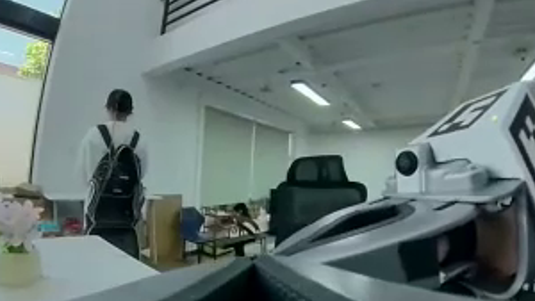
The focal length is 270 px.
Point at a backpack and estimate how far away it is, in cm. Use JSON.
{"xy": [115, 195], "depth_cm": 162.3}
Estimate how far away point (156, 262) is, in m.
2.93
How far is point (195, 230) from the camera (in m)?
3.85
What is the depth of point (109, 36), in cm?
320.0
